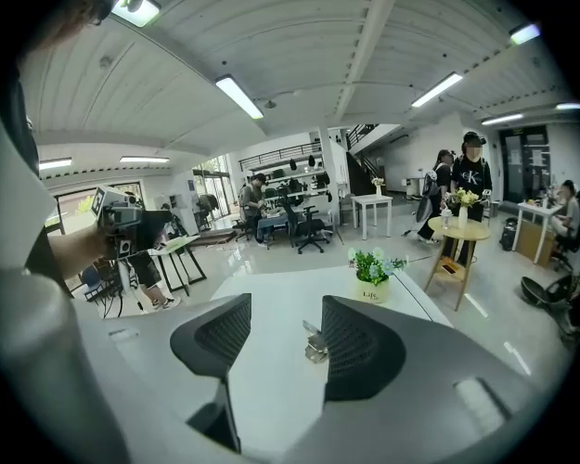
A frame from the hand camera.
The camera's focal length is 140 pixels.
Operator: Find the distance between the point at (173,186) and the camera. I need it in meters.
Robot: approximately 3.95 metres
Operator: Please estimate how far the point at (326,208) lies from the point at (302,199). I need it in meters.
Robot: approximately 1.74 metres
Operator: Seen from the camera, which is farther off, the point at (302,199) or the point at (278,224)?
Robot: the point at (302,199)
Operator: Please compute the straight-line distance between the point at (282,168) and the point at (184,139). I need it in meters.
Robot: approximately 2.49 metres
